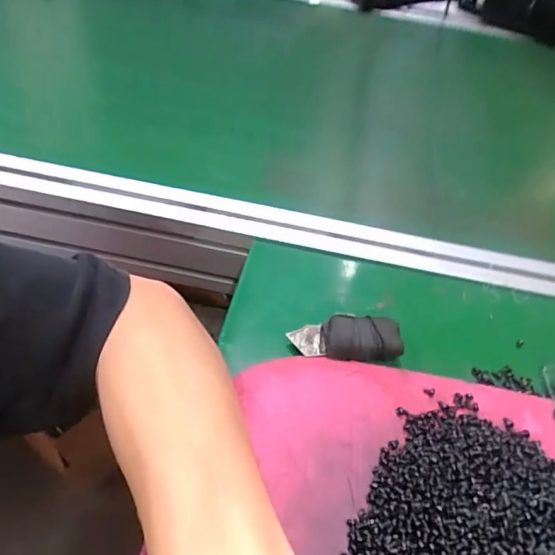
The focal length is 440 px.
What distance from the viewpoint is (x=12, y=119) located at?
1201 millimetres

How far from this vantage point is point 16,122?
1.204 m

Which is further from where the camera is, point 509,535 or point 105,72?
point 105,72

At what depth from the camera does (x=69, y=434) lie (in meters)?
0.753

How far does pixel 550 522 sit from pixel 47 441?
77.4cm

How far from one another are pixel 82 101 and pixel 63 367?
1033mm

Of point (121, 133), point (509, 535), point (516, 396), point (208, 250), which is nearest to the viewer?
point (509, 535)

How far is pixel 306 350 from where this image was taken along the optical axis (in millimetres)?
281

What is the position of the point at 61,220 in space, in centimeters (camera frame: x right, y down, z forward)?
(-19.4, -5.1, 39.8)

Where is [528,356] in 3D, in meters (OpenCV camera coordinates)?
(0.173, 0.055, 0.306)

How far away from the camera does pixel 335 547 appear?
20.8 centimetres

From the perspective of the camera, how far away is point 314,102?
30.26 inches

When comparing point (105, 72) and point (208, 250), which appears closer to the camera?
point (208, 250)

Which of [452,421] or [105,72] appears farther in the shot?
[105,72]

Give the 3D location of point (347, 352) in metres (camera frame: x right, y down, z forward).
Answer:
(0.044, 0.047, 0.278)

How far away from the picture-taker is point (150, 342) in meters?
0.244

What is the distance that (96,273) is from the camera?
0.877ft

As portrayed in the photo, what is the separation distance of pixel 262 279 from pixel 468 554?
20.2cm

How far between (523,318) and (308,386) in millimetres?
169

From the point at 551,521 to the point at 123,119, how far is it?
110.4 cm

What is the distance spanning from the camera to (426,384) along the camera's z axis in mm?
270

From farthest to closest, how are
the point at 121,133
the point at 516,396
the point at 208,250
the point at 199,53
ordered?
the point at 121,133 > the point at 199,53 > the point at 208,250 > the point at 516,396

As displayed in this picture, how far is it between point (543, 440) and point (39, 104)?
1.283m
